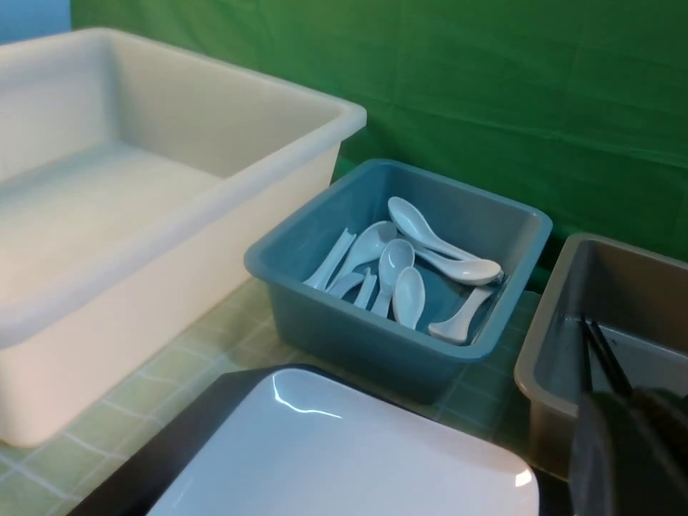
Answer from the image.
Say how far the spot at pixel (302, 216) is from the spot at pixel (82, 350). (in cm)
Roughly 22.0 cm
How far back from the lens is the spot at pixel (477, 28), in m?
Roughly 0.658 m
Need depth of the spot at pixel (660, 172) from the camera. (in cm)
Roughly 62.3 cm
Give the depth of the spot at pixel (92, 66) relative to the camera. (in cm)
Roughly 82.0 cm
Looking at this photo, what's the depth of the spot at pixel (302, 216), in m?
Roughly 0.600 m
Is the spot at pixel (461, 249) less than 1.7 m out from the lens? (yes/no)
Yes
